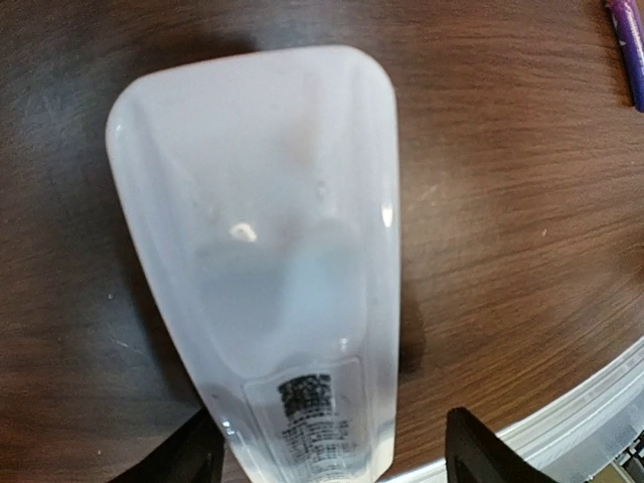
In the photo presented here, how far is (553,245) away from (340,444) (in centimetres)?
9.2

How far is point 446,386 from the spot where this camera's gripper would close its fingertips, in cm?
4.7

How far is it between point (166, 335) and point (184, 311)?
0.083 feet

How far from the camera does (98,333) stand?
7.2cm

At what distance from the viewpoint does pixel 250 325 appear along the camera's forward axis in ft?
0.201

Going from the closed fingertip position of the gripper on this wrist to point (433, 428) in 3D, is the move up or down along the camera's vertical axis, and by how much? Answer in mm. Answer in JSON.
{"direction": "down", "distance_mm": 23}

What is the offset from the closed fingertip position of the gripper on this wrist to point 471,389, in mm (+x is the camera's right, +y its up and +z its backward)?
(56, -3, -28)

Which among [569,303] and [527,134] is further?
[569,303]

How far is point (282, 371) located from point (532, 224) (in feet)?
0.274

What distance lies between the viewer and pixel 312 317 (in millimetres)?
64

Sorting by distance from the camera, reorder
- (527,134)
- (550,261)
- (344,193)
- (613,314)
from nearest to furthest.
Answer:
(344,193) < (527,134) < (550,261) < (613,314)

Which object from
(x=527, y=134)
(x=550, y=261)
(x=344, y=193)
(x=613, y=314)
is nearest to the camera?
(x=344, y=193)

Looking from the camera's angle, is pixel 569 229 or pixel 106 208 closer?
pixel 106 208

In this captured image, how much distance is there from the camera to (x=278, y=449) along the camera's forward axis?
3.02 inches

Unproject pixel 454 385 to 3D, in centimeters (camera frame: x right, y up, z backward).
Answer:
(4.7, -5.1, -11.6)

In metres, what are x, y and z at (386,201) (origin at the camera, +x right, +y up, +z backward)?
(0.011, 0.010, -0.066)

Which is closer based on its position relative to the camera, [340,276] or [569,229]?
[340,276]

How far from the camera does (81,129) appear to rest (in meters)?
0.052

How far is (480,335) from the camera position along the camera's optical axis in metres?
0.107

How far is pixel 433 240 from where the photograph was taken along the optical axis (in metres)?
0.084

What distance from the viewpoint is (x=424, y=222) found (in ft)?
0.267

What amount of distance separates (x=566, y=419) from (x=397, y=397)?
17.6 centimetres

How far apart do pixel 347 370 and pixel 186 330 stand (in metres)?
0.035

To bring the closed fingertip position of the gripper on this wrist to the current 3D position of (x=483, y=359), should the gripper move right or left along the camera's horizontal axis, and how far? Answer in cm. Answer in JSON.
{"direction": "right", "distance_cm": 5.6}

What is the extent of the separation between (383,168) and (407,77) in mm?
22

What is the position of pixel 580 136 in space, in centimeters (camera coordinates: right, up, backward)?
(7.8, 3.6, -8.3)

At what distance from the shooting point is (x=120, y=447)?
0.092m
